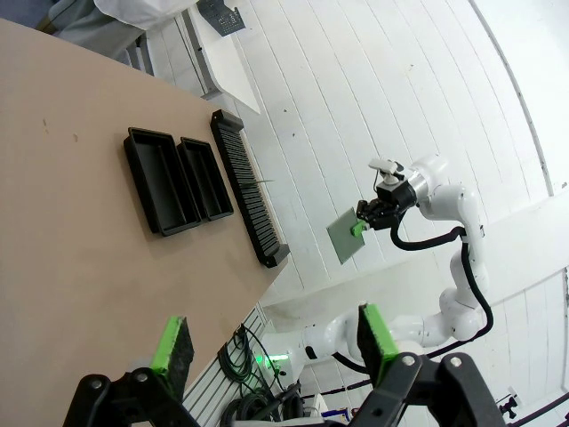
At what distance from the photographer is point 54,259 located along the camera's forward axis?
0.298m

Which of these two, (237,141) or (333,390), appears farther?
(333,390)

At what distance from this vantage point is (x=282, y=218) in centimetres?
215.6

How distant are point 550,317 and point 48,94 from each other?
2.733 m

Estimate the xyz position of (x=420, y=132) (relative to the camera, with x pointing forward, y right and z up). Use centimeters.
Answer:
(185.8, 86.4, 53.3)

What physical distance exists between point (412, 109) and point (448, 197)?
137.3 centimetres

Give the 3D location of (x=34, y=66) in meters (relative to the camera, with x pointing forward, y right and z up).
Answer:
(0.313, -0.348, 0.211)

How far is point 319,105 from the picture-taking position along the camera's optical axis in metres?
2.026

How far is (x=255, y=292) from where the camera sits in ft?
2.632

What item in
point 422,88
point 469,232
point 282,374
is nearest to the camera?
point 469,232

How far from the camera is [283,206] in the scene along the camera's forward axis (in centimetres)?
214.8

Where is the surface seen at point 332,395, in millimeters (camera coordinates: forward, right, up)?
(2135, 366, -1327)

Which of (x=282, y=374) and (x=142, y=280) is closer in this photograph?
(x=142, y=280)

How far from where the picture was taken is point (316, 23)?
1.960 metres

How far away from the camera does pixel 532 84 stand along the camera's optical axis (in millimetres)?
1568

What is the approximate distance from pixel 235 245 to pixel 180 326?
2.191 feet

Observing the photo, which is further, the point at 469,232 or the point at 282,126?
the point at 282,126

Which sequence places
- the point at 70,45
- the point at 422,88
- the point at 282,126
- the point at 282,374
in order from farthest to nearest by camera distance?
the point at 282,126
the point at 422,88
the point at 282,374
the point at 70,45

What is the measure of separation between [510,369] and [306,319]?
1620mm

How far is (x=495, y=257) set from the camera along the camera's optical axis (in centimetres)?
173.5

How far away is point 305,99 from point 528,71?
63.40 inches

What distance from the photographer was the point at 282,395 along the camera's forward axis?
3.176 ft

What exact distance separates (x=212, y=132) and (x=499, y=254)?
1.852 m
